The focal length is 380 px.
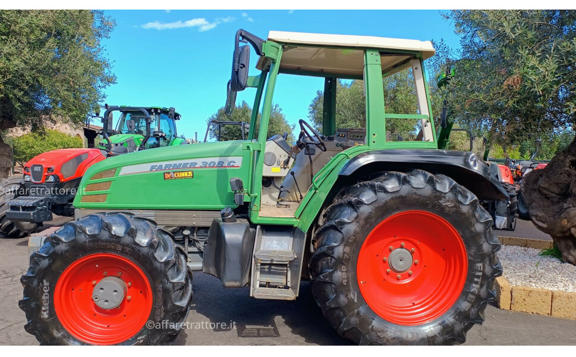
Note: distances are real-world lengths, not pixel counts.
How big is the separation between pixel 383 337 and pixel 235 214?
1.76 m

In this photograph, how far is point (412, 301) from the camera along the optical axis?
3.41 metres

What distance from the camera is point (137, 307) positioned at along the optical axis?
3195 millimetres

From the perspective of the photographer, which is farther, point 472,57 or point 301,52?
point 472,57

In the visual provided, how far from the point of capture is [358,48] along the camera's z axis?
345cm

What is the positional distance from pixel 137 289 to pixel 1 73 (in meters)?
10.1

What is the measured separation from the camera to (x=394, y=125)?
250 inches

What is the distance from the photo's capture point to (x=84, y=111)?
12571mm

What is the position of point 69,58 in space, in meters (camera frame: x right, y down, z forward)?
(-6.72, -3.68, 11.68)

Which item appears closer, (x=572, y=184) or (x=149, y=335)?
(x=149, y=335)

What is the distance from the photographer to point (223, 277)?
3.26m

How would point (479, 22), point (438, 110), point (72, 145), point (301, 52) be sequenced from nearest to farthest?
point (301, 52), point (479, 22), point (438, 110), point (72, 145)

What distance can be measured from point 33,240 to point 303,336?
2.63 metres

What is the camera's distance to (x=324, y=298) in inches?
122

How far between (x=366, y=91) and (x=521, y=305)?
2901 mm

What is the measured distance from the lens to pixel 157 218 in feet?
12.6

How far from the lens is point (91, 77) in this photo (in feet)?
41.3

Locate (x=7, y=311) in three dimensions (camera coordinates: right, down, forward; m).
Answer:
(-2.94, 1.39, 3.99)

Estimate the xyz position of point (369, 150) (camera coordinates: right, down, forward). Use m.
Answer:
(0.72, -0.25, 3.37)

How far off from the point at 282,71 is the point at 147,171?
183cm

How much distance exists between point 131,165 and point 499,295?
13.8 ft

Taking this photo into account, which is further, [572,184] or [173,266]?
[572,184]

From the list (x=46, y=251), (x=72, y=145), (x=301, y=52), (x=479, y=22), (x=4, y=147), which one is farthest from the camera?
(x=72, y=145)
